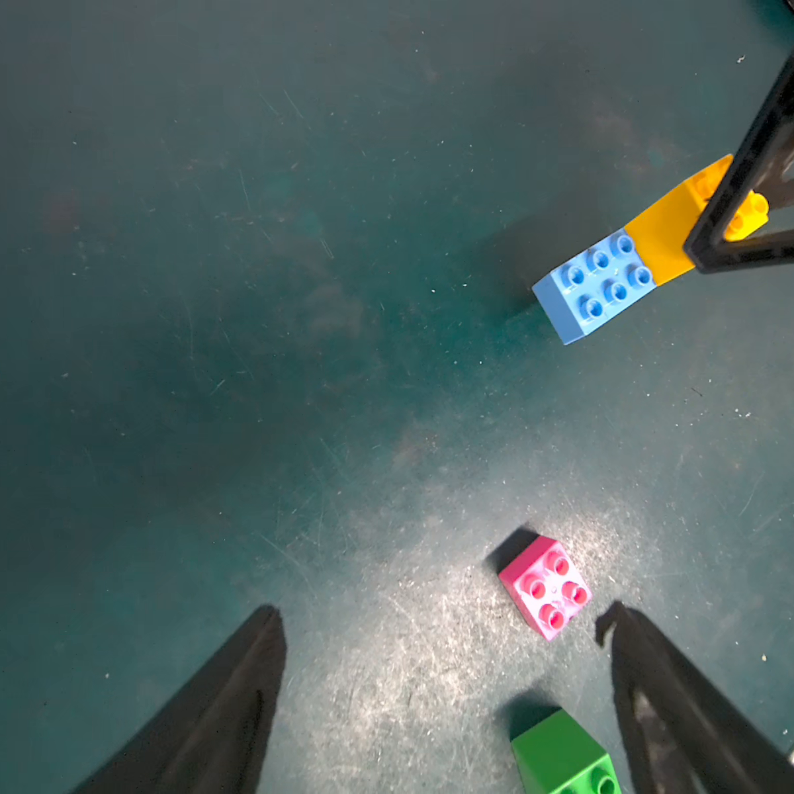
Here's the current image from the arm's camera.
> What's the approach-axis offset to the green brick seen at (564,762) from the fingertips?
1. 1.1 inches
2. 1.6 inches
2. 1.6 inches
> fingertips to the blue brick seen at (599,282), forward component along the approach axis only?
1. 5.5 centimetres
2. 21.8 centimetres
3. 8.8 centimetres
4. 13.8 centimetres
4. 13.8 centimetres
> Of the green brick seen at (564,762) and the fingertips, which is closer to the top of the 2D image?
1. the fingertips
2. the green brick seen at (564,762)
1. the fingertips
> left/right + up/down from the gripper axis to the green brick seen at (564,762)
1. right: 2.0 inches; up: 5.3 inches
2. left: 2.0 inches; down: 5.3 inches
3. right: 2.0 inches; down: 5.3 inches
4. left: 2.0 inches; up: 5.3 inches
3. right: 2.0 inches; down: 5.3 inches
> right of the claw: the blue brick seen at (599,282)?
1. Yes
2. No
1. Yes
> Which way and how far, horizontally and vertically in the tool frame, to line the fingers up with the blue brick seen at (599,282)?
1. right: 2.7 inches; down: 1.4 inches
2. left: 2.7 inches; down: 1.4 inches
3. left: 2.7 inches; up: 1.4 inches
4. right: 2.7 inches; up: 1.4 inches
4. right: 2.7 inches; up: 1.4 inches
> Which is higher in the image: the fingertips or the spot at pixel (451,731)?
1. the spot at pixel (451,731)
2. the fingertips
2. the fingertips
